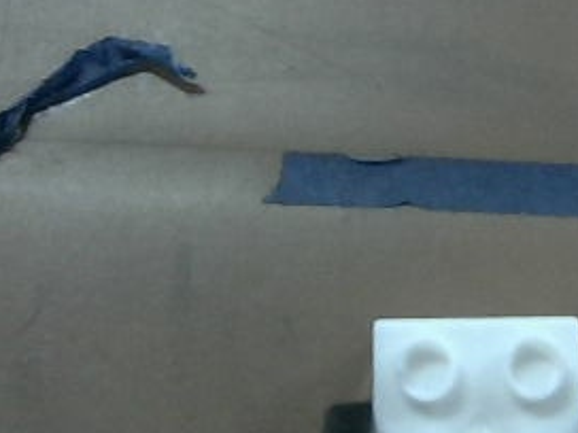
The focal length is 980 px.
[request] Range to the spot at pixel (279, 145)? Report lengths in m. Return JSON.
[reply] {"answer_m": 0.182}
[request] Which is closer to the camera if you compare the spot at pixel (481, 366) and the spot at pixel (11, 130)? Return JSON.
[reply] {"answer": "spot at pixel (481, 366)"}
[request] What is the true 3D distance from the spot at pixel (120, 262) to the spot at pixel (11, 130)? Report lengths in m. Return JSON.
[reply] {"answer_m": 0.033}
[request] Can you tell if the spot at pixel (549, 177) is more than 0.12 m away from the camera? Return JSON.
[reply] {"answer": true}
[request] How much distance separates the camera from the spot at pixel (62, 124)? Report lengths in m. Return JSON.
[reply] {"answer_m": 0.187}
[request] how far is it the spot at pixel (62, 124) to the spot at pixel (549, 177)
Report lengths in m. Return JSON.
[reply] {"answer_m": 0.090}
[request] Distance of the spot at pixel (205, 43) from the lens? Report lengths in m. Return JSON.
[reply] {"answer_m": 0.189}
